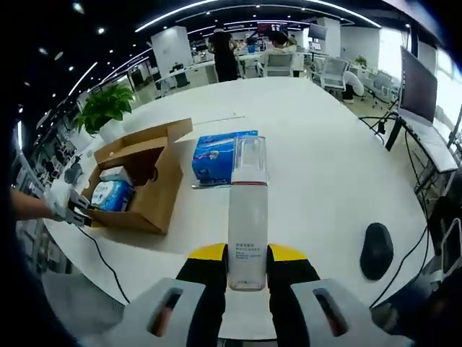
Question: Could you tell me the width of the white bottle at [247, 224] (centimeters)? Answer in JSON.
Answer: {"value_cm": 2.5}

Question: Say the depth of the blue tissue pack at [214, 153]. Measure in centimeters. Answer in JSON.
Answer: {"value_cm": 27.2}

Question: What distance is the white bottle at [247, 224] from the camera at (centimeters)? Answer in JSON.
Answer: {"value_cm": 9.5}

